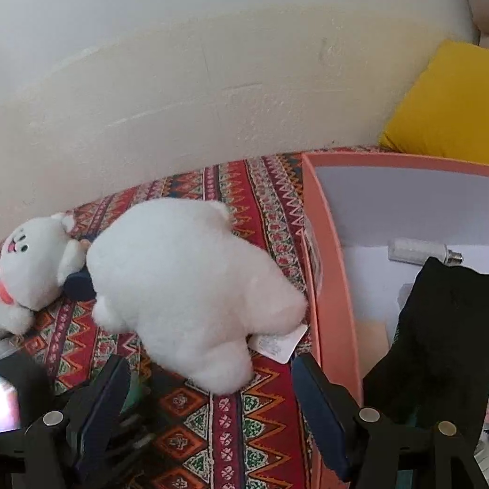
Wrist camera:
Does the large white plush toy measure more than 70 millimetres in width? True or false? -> True.
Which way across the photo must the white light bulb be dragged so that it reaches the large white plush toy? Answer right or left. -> Left.
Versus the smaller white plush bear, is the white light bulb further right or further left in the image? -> Right.
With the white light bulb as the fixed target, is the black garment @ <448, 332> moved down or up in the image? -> Up.
